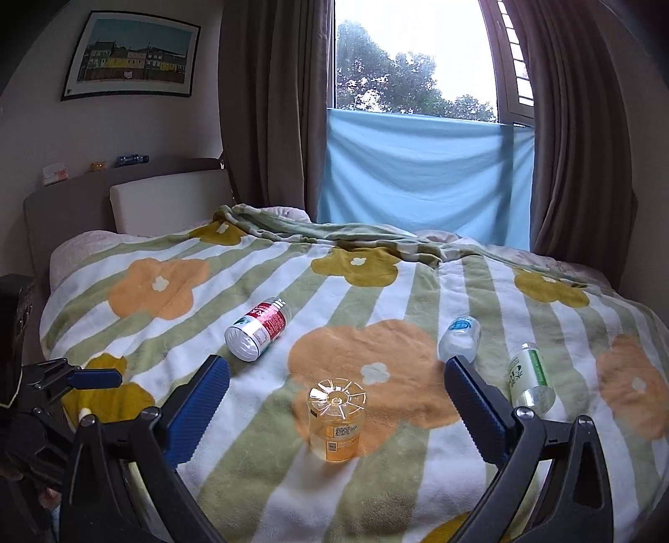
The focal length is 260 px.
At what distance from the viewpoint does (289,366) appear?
1.223 ft

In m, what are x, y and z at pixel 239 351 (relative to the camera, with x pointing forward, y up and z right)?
(0.372, -0.103, -0.148)

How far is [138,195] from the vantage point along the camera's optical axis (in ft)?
2.427

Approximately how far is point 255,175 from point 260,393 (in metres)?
1.186

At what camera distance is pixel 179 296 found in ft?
1.714

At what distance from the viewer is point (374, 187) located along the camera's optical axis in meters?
1.199

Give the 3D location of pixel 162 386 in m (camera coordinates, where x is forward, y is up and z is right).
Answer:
(0.295, -0.150, -0.256)

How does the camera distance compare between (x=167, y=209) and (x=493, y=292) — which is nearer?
(x=493, y=292)

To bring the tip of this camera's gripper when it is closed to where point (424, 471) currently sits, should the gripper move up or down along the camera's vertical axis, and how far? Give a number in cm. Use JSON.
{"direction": "down", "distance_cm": 15.5}

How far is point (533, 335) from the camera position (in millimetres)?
393

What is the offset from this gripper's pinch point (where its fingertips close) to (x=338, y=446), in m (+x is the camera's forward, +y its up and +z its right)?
(0.090, -0.123, 0.003)

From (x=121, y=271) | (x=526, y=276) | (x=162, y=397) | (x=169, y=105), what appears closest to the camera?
(x=162, y=397)

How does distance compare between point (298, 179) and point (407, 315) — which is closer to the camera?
point (407, 315)

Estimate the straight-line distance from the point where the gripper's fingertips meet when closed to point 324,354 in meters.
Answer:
0.279

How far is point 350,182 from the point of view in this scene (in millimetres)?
1230

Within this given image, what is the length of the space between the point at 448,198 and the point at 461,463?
1.145 meters

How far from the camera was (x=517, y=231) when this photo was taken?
1001mm

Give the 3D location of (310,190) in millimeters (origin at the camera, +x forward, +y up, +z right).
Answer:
(1187, 464, -117)

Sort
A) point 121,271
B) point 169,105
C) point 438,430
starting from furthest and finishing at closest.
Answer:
point 169,105 → point 121,271 → point 438,430

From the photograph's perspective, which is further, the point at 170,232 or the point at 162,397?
the point at 170,232

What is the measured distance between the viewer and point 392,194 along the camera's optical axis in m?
1.178

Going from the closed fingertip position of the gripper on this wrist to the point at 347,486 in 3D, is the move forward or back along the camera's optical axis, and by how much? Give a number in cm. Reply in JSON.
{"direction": "forward", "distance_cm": 6.6}

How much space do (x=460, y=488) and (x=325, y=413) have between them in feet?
0.538

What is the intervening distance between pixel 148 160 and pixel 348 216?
1.053 metres

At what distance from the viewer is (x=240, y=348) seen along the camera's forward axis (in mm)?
369

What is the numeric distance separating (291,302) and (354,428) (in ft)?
1.205

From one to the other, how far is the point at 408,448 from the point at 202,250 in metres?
0.743
